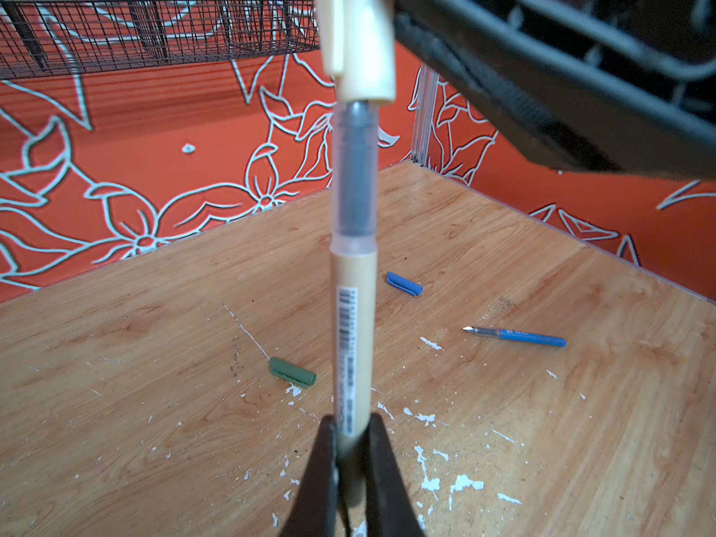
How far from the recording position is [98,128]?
1.391 feet

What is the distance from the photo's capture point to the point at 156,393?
0.337 metres

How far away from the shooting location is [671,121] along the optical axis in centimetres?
5.3

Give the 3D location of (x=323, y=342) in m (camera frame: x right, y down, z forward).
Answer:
(-0.044, 0.088, 0.390)

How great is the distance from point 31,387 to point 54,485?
12.8 cm

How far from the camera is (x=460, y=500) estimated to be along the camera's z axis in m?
0.274

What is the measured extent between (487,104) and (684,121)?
1.50 inches

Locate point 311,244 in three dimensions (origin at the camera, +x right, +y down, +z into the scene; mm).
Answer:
(-83, -42, 540)

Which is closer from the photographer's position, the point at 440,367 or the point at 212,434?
the point at 212,434

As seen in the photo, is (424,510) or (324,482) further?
(424,510)

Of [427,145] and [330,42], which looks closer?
[330,42]

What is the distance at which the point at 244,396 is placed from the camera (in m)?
0.337

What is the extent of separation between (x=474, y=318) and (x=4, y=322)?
0.640 m

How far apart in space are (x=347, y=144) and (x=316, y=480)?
0.228ft

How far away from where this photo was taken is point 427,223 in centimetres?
58.9

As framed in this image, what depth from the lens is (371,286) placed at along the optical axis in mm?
76

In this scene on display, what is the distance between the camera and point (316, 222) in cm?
59.1

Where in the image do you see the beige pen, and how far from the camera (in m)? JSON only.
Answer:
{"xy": [352, 303], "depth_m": 0.075}
